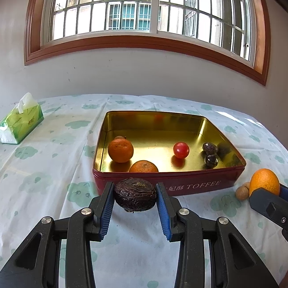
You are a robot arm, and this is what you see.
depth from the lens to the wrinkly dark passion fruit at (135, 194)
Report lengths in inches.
3.9

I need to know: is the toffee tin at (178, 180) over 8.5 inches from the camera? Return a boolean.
false

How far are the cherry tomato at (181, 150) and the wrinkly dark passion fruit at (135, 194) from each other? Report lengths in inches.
6.1

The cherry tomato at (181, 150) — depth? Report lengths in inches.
9.2

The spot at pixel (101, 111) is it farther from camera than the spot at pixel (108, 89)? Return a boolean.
false

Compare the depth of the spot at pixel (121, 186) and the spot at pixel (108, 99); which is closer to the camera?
spot at pixel (121, 186)

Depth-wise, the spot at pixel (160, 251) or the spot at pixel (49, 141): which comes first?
spot at pixel (160, 251)

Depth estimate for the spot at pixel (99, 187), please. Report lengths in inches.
6.1

